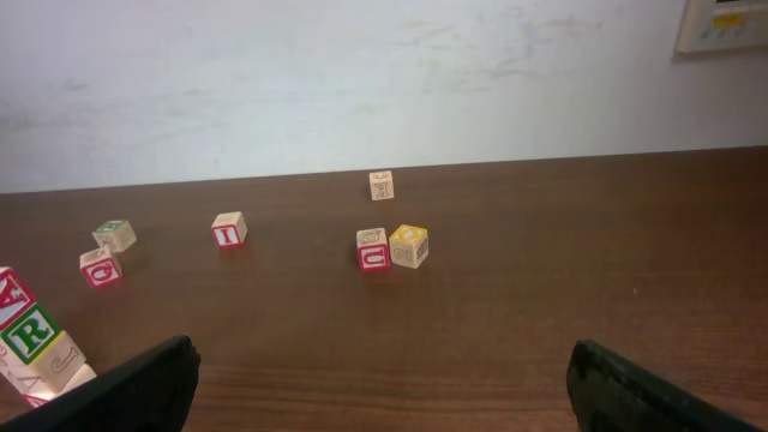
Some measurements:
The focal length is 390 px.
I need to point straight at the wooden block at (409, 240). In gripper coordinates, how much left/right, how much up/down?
2.7 cm to the right, 11.4 cm down

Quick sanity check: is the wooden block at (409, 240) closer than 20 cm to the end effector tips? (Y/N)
N

